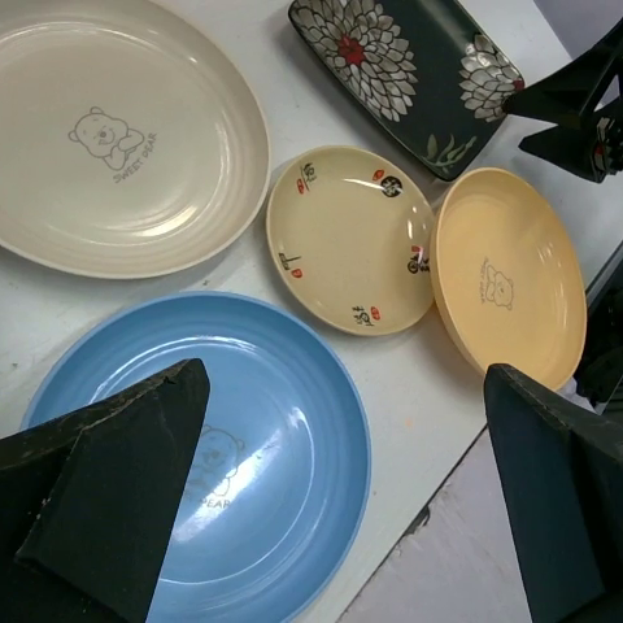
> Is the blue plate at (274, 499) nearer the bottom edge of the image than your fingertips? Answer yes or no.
Yes
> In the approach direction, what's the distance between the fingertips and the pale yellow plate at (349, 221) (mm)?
229
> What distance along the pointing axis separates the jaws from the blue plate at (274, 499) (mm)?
32
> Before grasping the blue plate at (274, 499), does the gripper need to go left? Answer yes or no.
Yes
